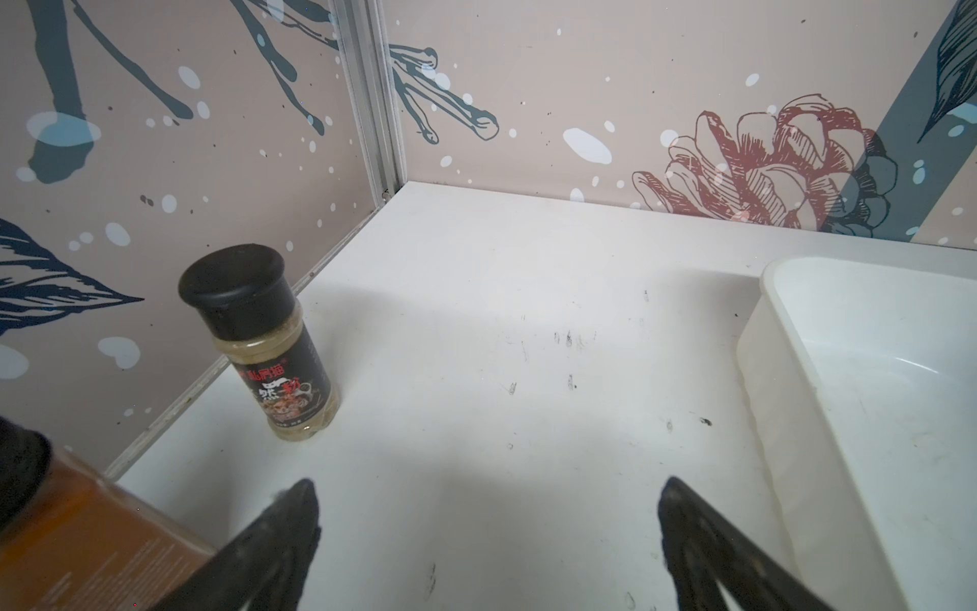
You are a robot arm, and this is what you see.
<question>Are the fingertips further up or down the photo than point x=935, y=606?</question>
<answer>up</answer>
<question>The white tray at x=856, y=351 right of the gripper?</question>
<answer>yes</answer>
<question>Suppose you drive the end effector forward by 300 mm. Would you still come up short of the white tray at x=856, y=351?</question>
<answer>no</answer>
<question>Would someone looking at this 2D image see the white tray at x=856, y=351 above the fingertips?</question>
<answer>yes</answer>
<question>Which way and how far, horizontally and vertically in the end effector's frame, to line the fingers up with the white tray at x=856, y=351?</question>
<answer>right by 261 mm, down by 52 mm</answer>
